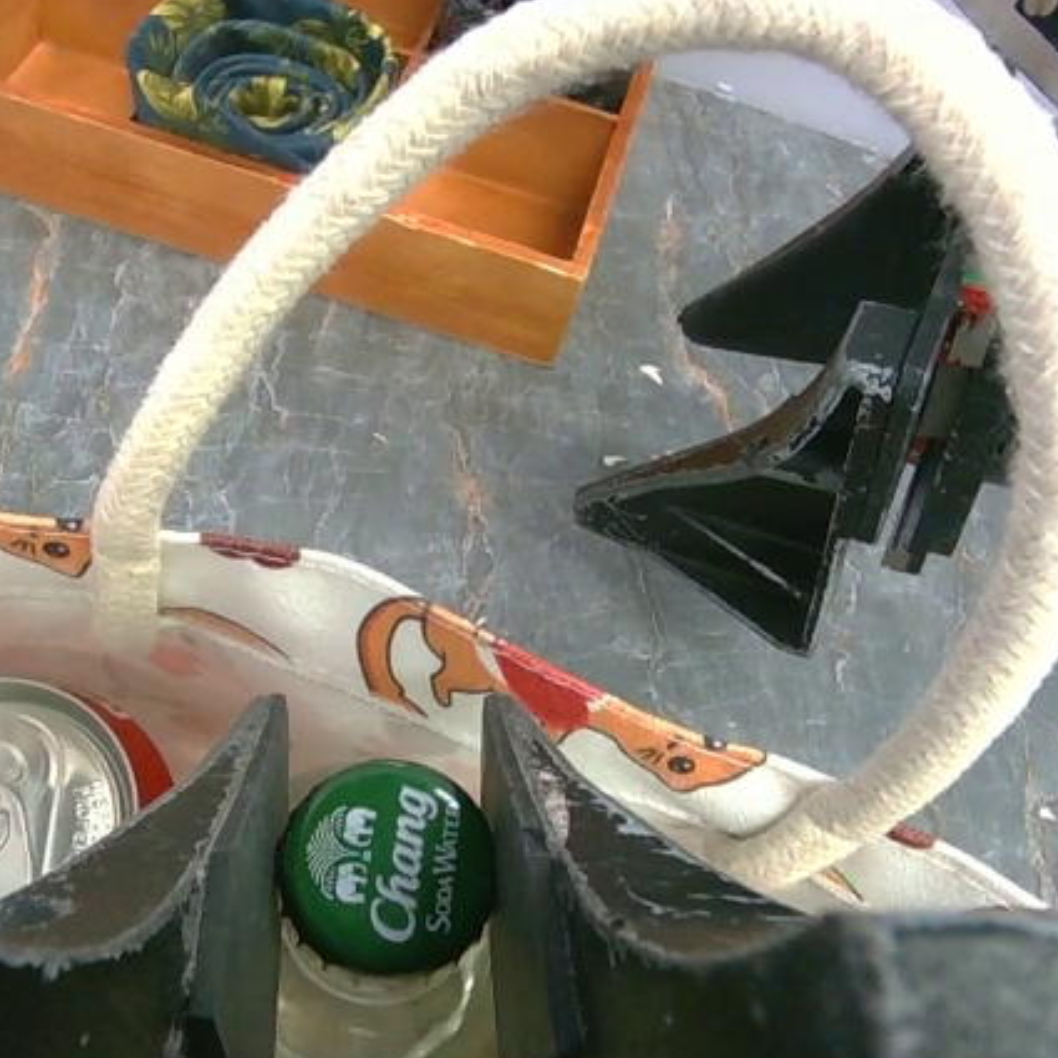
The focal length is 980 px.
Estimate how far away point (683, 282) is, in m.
0.40
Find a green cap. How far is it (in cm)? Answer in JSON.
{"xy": [384, 860], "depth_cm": 11.4}
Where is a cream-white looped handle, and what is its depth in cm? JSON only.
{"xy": [994, 155], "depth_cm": 8.4}
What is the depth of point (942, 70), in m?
0.08
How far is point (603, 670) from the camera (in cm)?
31.9
